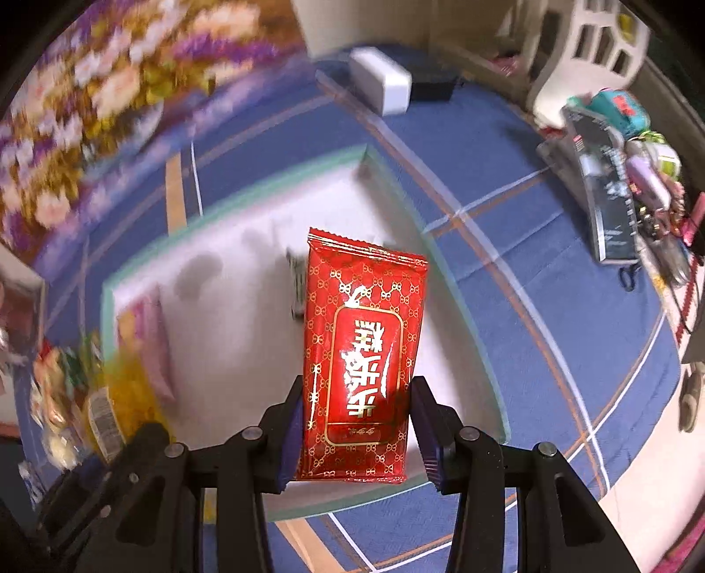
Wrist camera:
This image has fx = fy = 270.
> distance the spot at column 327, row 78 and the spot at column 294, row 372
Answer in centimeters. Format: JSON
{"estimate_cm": 37.4}
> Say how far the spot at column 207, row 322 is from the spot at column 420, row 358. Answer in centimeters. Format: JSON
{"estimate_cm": 16.6}
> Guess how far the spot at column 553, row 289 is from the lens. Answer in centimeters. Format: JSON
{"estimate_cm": 17.7}
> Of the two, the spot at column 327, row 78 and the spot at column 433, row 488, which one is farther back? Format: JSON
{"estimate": "spot at column 327, row 78"}
